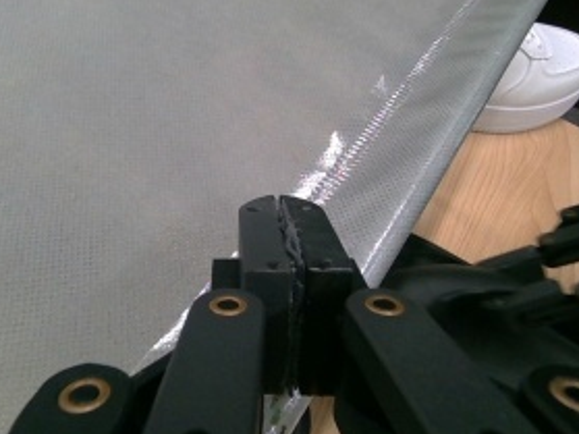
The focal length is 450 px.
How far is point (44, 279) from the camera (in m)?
0.109
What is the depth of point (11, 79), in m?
0.140
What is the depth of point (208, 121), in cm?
14.0
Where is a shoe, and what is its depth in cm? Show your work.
Position in the image: (544, 77)
Edge pixels: (514, 132), (572, 33)
Size in the image = sqrt((572 - 514)^2 + (132 - 33)^2) = 115 px
Physical size ≈ 10.6 cm
Distance = focal length * physical size / size in the image = 450 * 10.6 / 115 = 41.5 cm
